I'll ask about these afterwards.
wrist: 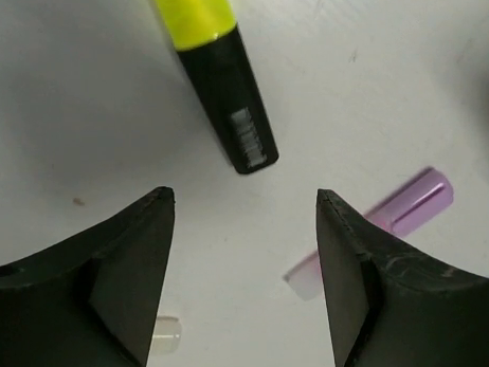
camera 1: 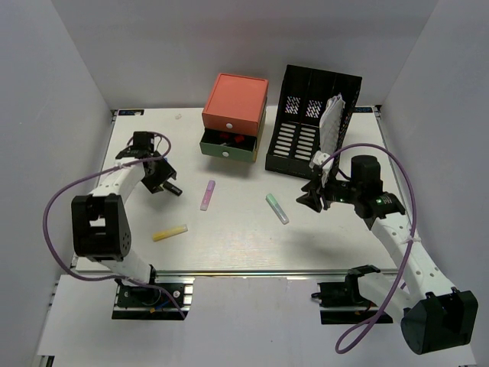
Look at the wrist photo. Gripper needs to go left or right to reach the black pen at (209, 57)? left
